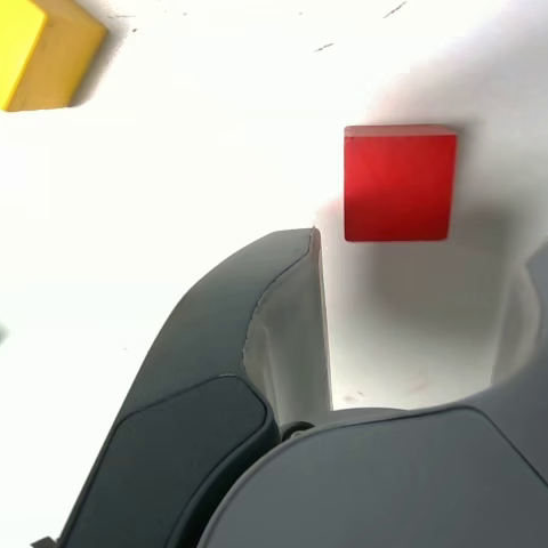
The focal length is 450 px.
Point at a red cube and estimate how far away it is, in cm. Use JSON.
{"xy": [399, 166], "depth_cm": 16.0}
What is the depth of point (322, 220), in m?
0.212
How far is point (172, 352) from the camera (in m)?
0.082
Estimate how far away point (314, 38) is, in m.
0.181
